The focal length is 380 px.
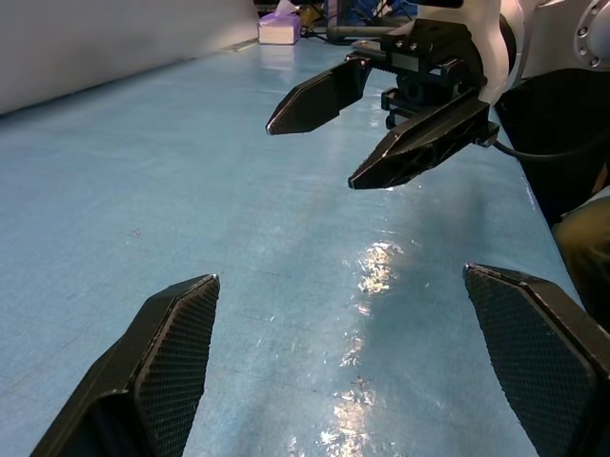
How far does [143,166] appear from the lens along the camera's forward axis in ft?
1.140

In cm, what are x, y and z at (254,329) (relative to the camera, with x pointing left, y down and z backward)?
(2.6, 4.9, -18.7)

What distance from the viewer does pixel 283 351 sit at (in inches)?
6.96

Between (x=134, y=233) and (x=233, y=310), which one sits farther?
(x=134, y=233)

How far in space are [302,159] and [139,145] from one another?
175mm

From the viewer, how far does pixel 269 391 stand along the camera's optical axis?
0.160 meters

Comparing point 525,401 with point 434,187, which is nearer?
point 525,401

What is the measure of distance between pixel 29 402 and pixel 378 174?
0.585 feet

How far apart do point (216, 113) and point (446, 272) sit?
0.357 metres

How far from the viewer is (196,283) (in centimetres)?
9.4

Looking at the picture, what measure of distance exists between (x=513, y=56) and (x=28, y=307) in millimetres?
296

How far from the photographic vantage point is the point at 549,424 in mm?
70

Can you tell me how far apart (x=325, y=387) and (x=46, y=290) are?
16.7cm

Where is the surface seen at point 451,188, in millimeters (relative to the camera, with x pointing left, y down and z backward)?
(-118, -35, -308)

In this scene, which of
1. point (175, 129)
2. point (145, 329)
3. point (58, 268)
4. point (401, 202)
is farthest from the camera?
point (175, 129)

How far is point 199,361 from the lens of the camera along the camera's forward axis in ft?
0.291

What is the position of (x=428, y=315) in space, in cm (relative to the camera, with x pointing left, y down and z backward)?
(-6.2, 4.3, -19.3)

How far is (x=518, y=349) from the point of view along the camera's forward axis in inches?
3.16

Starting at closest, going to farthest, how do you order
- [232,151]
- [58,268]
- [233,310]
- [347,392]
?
[347,392]
[233,310]
[58,268]
[232,151]

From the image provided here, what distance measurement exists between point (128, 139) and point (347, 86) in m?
0.281

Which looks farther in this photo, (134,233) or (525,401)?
(134,233)

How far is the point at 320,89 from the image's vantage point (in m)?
0.212

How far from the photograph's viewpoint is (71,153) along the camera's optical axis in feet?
1.226
